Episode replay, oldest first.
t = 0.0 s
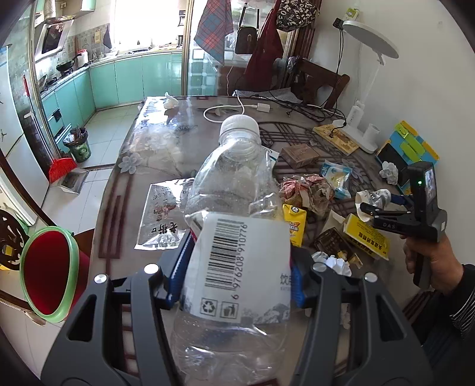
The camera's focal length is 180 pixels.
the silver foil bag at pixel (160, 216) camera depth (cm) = 25.4
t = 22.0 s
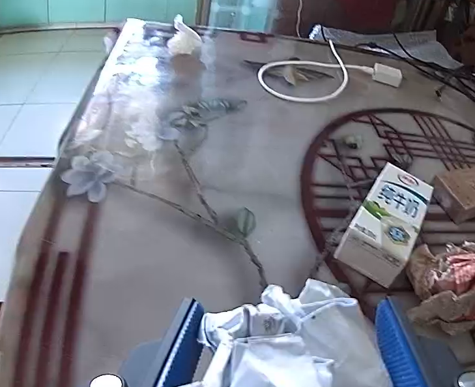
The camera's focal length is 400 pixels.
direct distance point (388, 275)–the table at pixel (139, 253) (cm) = 19.5
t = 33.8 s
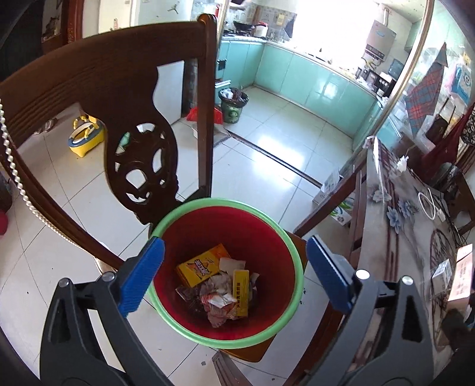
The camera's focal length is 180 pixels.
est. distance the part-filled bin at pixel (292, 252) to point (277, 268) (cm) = 6.6
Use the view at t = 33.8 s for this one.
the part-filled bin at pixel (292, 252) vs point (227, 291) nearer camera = part-filled bin at pixel (292, 252)
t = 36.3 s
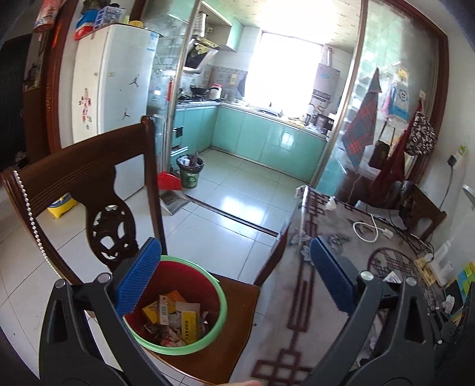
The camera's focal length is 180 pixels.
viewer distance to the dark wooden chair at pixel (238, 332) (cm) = 46.4
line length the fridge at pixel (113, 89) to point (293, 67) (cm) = 269.6
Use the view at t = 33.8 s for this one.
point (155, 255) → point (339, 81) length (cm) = 260.5
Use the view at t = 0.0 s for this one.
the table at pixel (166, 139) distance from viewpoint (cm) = 41.7
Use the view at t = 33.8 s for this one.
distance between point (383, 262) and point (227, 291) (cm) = 30.9
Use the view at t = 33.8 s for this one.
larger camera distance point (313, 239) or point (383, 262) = point (383, 262)
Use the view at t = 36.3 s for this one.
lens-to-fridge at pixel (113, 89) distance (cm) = 89.4
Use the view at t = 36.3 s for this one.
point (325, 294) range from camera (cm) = 31.4
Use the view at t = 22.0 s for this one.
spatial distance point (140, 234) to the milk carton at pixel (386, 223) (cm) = 19.8
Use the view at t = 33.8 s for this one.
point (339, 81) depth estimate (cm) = 181.2
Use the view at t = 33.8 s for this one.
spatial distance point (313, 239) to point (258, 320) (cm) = 26.9
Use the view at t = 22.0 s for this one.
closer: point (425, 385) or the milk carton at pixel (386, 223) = point (425, 385)
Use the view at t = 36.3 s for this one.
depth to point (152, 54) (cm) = 104.5
